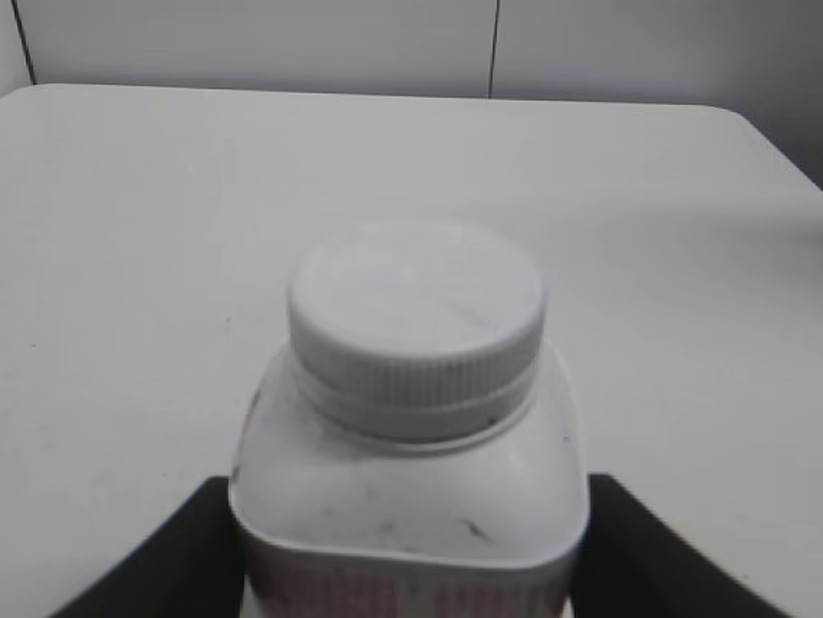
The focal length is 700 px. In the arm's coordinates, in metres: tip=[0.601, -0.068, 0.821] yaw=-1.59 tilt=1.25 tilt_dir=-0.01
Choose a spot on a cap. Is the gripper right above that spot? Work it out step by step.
Cap: at (417, 324)
Where the gripper would land: (405, 507)
Gap right in the picture ~ 0.002 m
Gap up in the picture ~ -0.001 m
Picture right, in the arm's axes = (cos(yaw), sin(yaw)) = (cos(-1.59), sin(-1.59)) = (-0.019, -1.000)
Picture up, in the arm's axes = (-sin(yaw), cos(yaw)) = (1.000, -0.019)
Move = gap right * picture right + gap up * picture up = 0.002 * (-0.019, -1.000) + (-0.001) * (1.000, -0.019) = (-0.001, -0.002) m
Target = tip + move = (0.601, -0.068) + (-0.001, -0.002) = (0.600, -0.070) m
Distance to move = sqrt((-0.001)**2 + (-0.002)**2) = 0.002 m
Lined up (within 0.02 m)? 0.002 < 0.02, so yes
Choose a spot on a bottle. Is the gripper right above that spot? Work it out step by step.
Bottle: at (407, 496)
Where the gripper would land: (405, 507)
Gap right in the picture ~ 0.000 m
Gap up in the picture ~ -0.013 m
Picture right, in the arm's axes = (cos(yaw), sin(yaw)) = (cos(-1.59), sin(-1.59)) = (-0.019, -1.000)
Picture up, in the arm's axes = (-sin(yaw), cos(yaw)) = (1.000, -0.019)
Move = gap right * picture right + gap up * picture up = 0.000 * (-0.019, -1.000) + (-0.013) * (1.000, -0.019) = (-0.013, 0.000) m
Target = tip + move = (0.601, -0.068) + (-0.013, 0.000) = (0.588, -0.068) m
Distance to move = sqrt((-0.013)**2 + 0.000**2) = 0.013 m
Lined up (within 0.02 m)? 0.013 < 0.02, so yes
